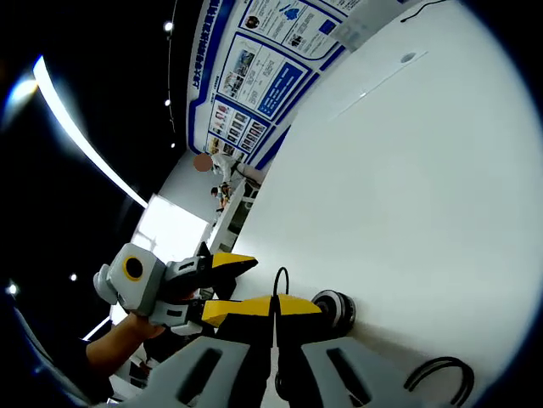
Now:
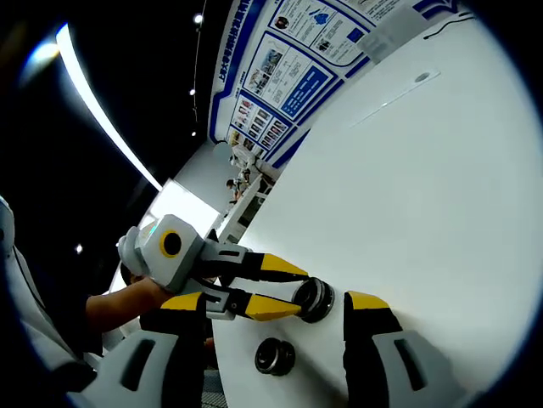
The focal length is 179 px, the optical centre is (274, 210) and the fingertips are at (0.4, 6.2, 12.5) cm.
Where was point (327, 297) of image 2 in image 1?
[348, 308]
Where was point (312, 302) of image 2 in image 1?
[335, 314]
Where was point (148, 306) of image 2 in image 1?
[139, 340]
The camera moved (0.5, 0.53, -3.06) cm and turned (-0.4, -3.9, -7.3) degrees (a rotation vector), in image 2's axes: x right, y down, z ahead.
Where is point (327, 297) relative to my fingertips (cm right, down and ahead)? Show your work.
Match in image 1: (348, 308)
Lens distortion: too large to triangulate
Estimated depth ~ 13.9 cm
Right of the camera ~ 4.6 cm
Down from the camera ~ 7.6 cm
Offset = (right, down, depth) - fingertips = (4.6, 7.6, 13.9) - (0.4, 6.2, 12.5) = (4.2, 1.4, 1.4) cm
Between the fingers? maybe
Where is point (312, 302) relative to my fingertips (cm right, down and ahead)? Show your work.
Match in image 1: (335, 314)
Lens distortion: too large to triangulate
Estimated depth ~ 13.8 cm
Right of the camera ~ 3.2 cm
Down from the camera ~ 7.9 cm
Offset = (right, down, depth) - fingertips = (3.2, 7.9, 13.8) - (0.4, 6.2, 12.5) = (2.8, 1.7, 1.3) cm
Between the fingers? maybe
